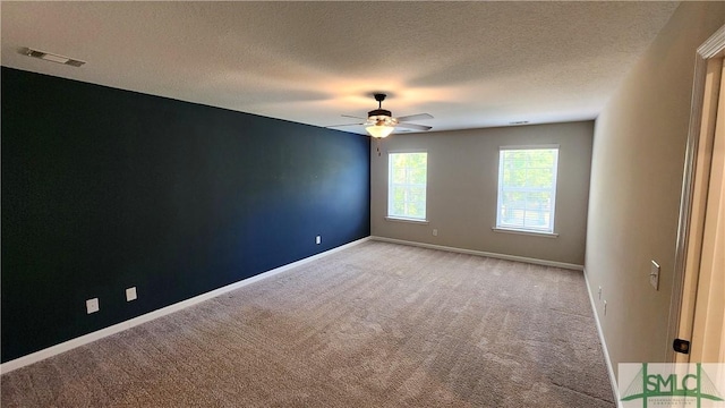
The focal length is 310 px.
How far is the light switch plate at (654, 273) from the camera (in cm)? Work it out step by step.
Edges: (656, 261), (653, 288)
Physical span ≈ 13.6 cm
Apparent span = √((656 - 653)² + (288 - 261)²) = 27 px
Depth = focal length · physical span / apparent span = 310 · 13.6 / 27 = 156.1 cm
